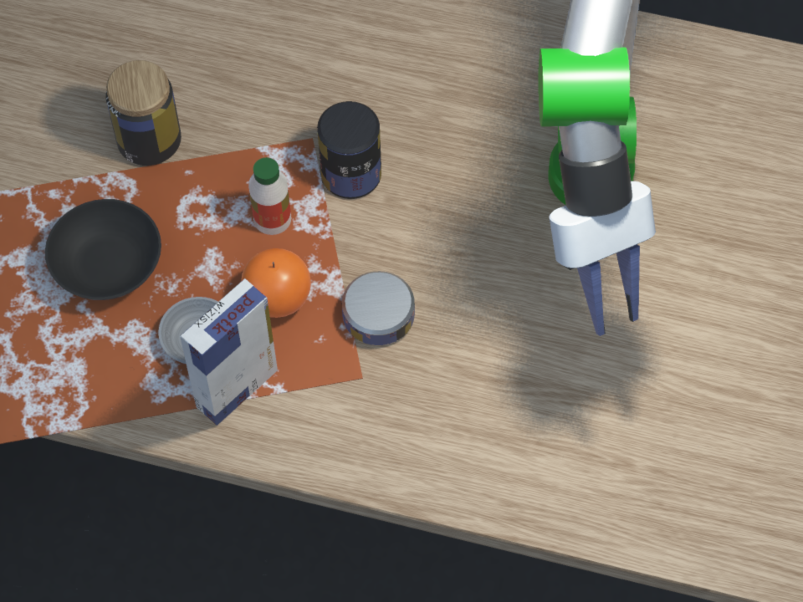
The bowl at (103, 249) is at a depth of 2.48 m.
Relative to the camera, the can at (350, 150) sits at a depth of 2.42 m.
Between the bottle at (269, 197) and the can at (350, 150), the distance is 0.11 m.
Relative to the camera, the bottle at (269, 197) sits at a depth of 2.42 m.
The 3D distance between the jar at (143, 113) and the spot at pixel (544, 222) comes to 0.50 m.
